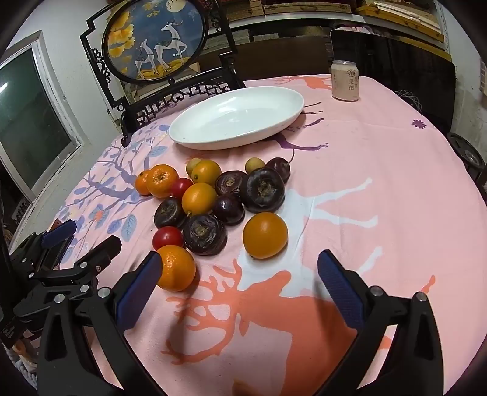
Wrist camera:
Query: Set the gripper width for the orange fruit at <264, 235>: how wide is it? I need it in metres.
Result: Approximately 0.035 metres
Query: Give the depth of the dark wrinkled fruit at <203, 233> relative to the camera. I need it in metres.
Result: Approximately 0.164 metres
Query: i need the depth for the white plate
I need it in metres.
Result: Approximately 0.348 metres
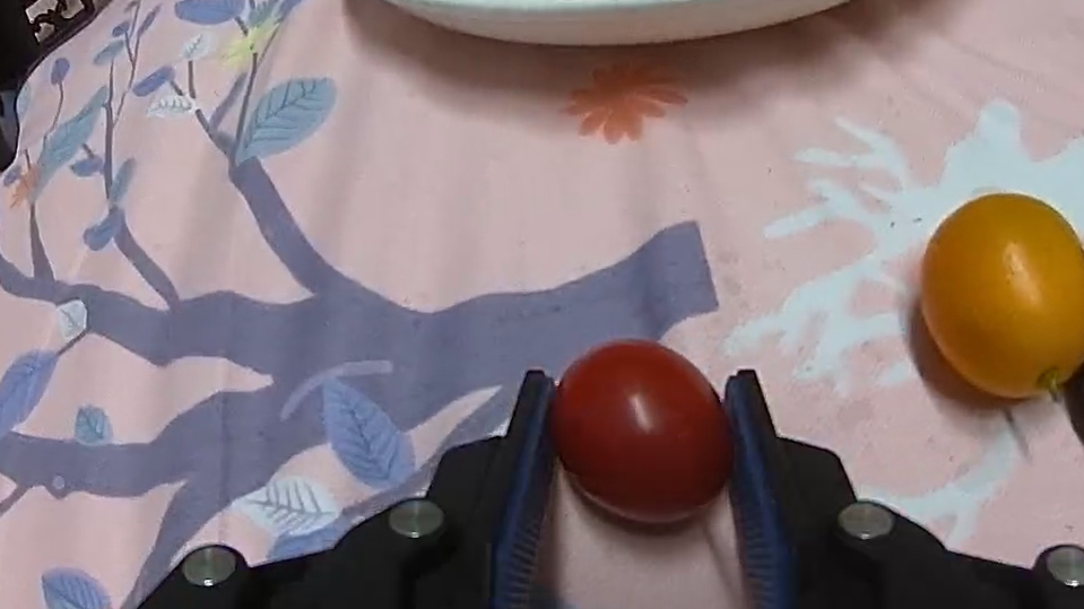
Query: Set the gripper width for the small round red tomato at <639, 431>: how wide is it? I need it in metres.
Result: Approximately 0.027 metres
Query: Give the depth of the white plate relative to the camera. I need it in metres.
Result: Approximately 0.163 metres
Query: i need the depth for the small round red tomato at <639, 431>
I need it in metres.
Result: Approximately 0.103 metres
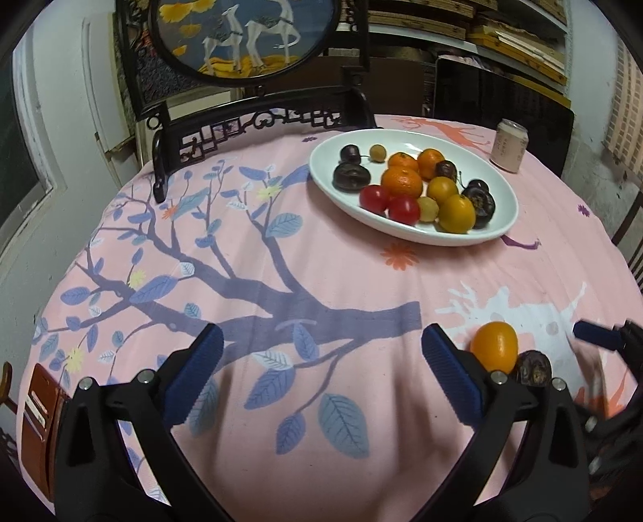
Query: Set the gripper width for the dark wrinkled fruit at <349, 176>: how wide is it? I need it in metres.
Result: Approximately 0.040 metres
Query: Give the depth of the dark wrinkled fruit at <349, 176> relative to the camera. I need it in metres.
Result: Approximately 0.249 metres
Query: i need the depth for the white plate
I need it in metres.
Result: Approximately 0.288 metres
